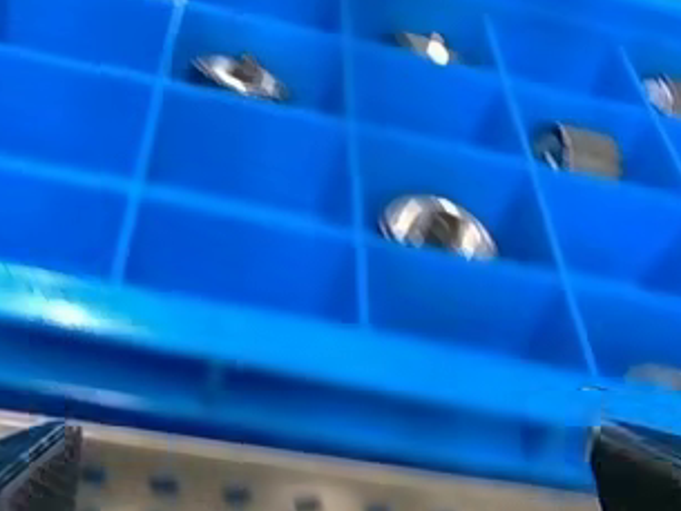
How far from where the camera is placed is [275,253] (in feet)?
0.705

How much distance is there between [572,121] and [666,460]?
9.26 inches

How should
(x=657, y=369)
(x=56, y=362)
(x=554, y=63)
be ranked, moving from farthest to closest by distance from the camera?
(x=554, y=63) > (x=657, y=369) > (x=56, y=362)

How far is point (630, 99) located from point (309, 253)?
6.96 inches

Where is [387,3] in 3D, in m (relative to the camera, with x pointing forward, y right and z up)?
(0.334, 0.016, 0.090)

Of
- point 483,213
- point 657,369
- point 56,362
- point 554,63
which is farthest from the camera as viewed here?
point 554,63

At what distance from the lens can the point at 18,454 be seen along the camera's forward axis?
83mm

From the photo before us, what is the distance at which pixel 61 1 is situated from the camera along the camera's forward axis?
27.1cm

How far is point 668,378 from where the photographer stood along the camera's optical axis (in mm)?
225

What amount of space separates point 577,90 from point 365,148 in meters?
0.134

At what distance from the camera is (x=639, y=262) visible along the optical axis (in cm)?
28.4

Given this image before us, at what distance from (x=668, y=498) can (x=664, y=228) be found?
0.208 m

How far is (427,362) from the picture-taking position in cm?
16.4

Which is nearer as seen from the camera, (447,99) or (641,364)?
(641,364)

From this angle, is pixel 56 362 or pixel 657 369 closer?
pixel 56 362

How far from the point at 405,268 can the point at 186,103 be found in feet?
0.248

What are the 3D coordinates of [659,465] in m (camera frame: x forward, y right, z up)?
(0.089, 0.031, -0.021)

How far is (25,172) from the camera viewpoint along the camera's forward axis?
0.635 ft

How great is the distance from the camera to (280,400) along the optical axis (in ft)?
0.533

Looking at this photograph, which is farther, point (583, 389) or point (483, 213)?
point (483, 213)

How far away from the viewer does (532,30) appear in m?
0.344

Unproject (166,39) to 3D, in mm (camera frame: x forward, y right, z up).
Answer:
(279, -55, 67)

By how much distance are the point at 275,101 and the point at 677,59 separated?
17.1 centimetres
